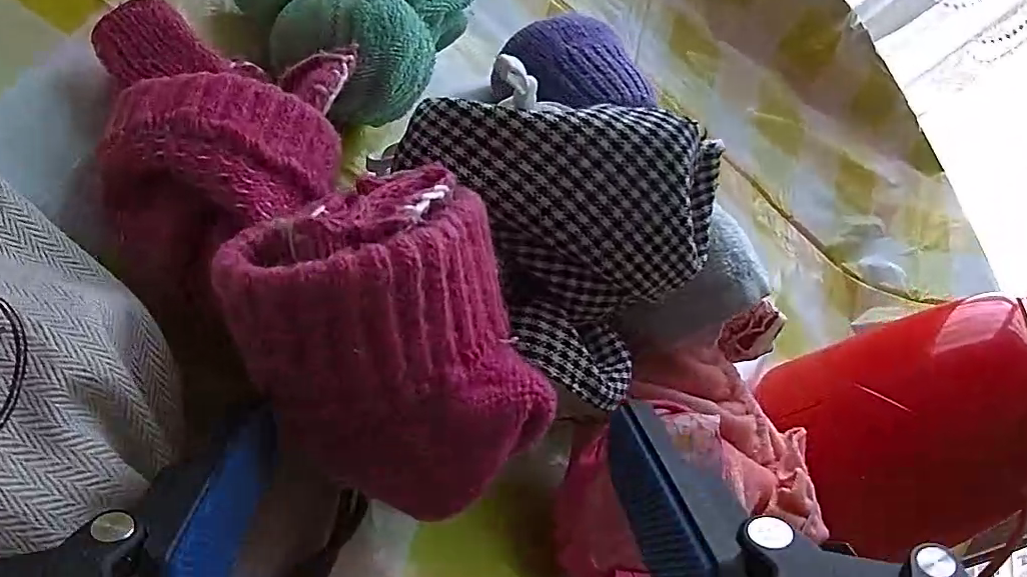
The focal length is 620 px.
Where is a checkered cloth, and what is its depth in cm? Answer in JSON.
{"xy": [597, 198], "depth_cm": 15.6}
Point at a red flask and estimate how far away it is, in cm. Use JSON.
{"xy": [941, 419], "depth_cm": 19.5}
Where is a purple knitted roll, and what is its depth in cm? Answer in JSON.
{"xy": [580, 62], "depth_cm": 25.1}
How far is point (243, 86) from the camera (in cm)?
14.0
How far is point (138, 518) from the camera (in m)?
0.077
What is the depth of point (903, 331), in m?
0.240
